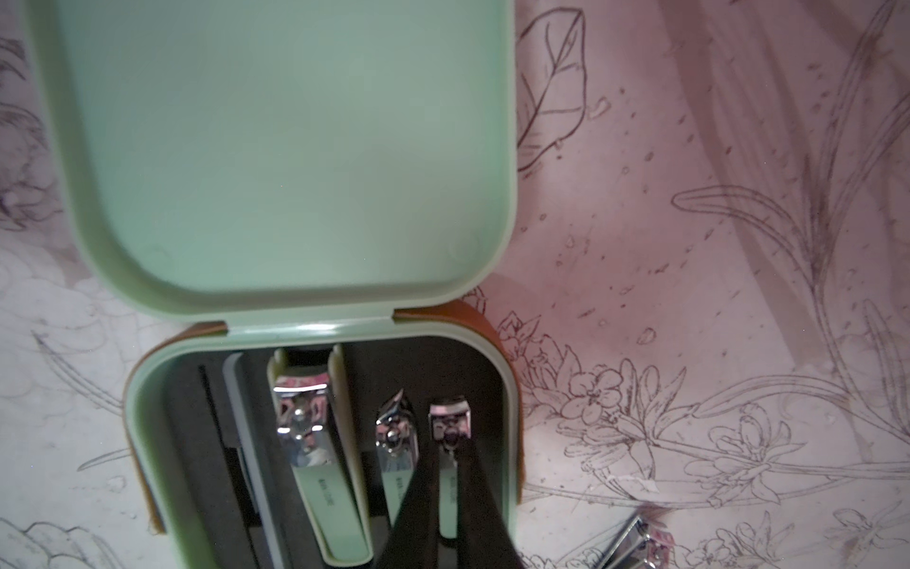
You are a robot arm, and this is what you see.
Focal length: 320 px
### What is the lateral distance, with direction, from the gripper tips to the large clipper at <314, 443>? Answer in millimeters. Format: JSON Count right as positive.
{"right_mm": -37}

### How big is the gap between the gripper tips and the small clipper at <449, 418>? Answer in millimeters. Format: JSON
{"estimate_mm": 12}

